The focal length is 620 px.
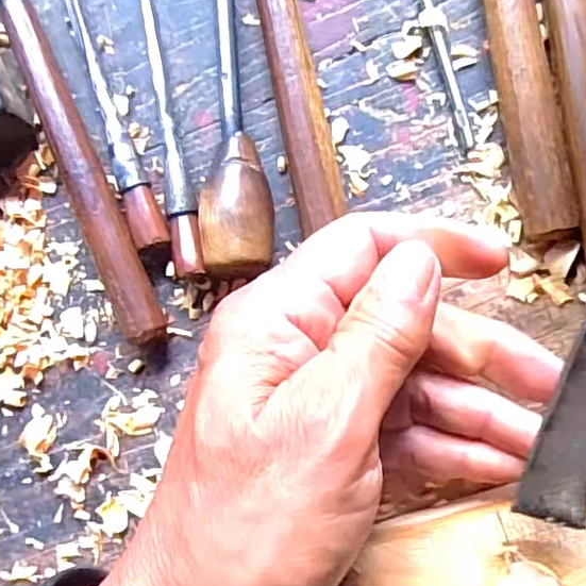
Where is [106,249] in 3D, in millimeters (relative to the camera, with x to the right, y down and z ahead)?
(-72, -17, 236)

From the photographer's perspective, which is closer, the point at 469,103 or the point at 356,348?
the point at 356,348

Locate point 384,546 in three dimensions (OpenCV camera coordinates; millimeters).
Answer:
(30, 84, 208)

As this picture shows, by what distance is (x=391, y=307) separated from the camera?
17.9cm

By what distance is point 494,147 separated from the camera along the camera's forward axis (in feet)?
0.785

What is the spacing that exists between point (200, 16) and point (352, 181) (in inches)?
3.75

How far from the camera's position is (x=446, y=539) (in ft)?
0.679

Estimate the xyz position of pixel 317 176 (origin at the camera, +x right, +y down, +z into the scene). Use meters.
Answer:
(0.009, -0.043, 0.228)

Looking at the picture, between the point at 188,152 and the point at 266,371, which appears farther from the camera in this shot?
the point at 188,152

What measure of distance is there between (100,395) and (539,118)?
0.196 meters

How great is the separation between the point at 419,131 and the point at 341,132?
0.030 meters

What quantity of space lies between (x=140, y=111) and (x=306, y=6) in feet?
0.259

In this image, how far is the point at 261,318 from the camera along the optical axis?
173 millimetres

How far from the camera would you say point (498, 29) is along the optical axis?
0.231 m

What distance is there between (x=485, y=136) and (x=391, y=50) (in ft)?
0.164

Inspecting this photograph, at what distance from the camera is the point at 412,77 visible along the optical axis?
246mm

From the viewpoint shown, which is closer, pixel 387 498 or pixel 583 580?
pixel 583 580

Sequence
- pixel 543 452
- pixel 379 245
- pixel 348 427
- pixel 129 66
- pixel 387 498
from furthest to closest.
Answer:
pixel 129 66 > pixel 387 498 > pixel 379 245 > pixel 543 452 > pixel 348 427

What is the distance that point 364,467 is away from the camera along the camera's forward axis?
0.155m

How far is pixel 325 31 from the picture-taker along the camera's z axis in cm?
24.9

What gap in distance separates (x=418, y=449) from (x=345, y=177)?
105mm

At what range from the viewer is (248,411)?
0.507ft

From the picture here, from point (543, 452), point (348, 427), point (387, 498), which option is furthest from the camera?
point (387, 498)
